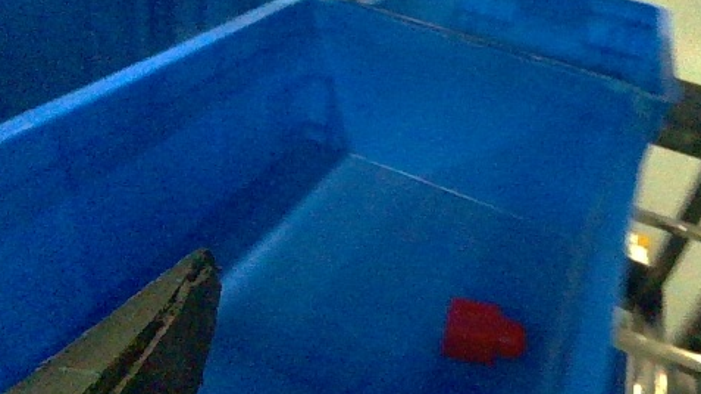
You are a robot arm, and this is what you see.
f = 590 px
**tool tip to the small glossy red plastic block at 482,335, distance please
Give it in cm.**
The small glossy red plastic block at 482,335 is 33.7 cm away.

